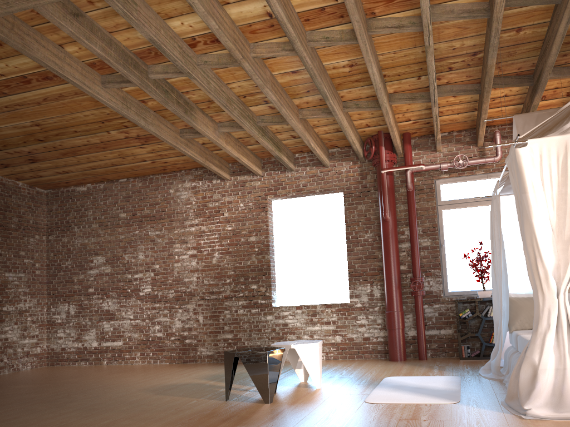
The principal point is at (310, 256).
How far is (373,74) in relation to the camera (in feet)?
16.7

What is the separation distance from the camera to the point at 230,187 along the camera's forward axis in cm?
840

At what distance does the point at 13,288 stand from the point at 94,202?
2.05 m

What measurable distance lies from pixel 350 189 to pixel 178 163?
296 centimetres

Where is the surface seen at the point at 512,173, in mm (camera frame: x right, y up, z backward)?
(1713, 694, -4141)

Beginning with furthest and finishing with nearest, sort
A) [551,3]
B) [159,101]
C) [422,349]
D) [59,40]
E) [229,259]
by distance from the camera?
[229,259]
[422,349]
[159,101]
[59,40]
[551,3]

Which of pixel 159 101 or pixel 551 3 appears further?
pixel 159 101

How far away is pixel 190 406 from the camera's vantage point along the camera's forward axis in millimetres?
4717

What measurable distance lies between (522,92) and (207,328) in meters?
5.90

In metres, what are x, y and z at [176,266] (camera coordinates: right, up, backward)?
(-2.33, -0.19, -8.59)

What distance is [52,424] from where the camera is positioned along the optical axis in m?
4.26

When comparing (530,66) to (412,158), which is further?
(412,158)

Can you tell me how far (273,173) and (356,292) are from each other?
2.43 metres

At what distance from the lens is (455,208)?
7423 mm

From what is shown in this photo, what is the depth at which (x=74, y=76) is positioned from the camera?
499 centimetres

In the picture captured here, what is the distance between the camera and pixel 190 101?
6061 millimetres

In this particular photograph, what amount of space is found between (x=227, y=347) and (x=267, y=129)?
3630mm

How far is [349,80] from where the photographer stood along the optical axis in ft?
18.8

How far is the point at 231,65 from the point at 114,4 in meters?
1.42

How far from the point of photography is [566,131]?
3821 mm

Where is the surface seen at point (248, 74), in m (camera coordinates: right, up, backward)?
(-0.63, 1.84, -4.99)

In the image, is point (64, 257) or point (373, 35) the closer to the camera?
point (373, 35)

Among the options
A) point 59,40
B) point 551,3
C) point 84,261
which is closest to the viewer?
point 551,3
